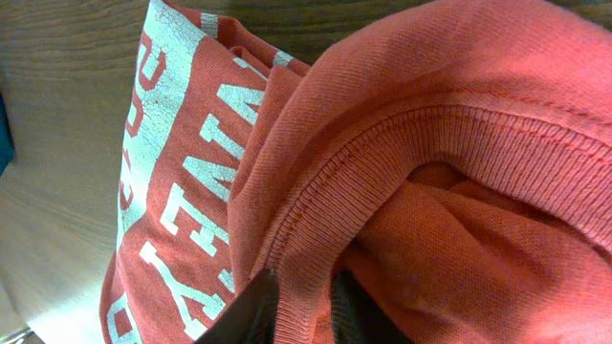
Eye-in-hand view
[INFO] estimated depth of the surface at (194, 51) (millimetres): 112
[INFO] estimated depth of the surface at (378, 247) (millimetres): 85
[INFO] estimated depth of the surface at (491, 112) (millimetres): 76
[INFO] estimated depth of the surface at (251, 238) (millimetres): 88
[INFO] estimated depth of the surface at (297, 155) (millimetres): 81
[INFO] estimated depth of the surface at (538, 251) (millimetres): 72
